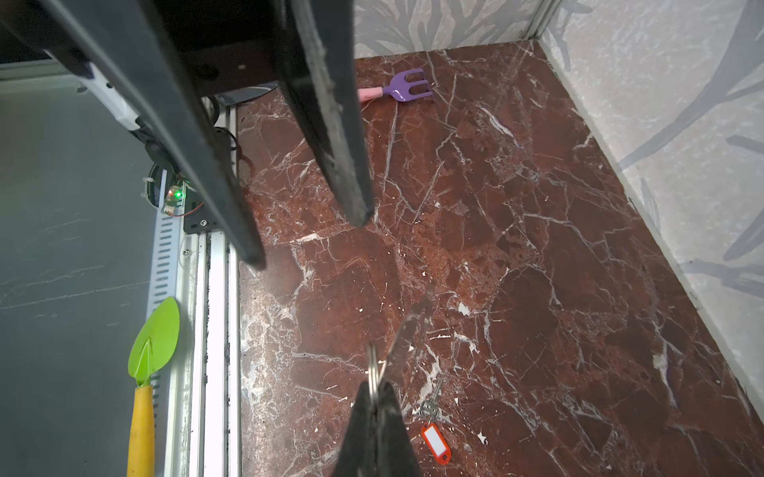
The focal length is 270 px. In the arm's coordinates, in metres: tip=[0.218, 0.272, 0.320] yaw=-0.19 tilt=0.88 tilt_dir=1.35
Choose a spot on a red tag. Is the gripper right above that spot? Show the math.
Red tag: pixel (431, 433)
Going straight down, the gripper lands at: (360, 373)
Offset right in the picture ≈ 0.095 m
Offset up in the picture ≈ -0.068 m
Picture right, in the arm's axes = (cos(yaw), sin(yaw)) = (cos(-0.19), sin(-0.19)) = (0.982, -0.189)
Picture up, in the arm's axes = (-sin(yaw), cos(yaw)) = (0.189, 0.982)
Move = offset right · picture right + offset up · picture up = 0.095 · (0.982, -0.189) + (-0.068) · (0.189, 0.982) = (0.080, -0.085) m
New position = tip + move = (0.218, 0.272) + (0.080, -0.085) = (0.298, 0.187) m
Distance to move = √(0.080² + (-0.085)²) = 0.117 m
Lined up (within 0.02 m)? 0.117 ≥ 0.02, so no
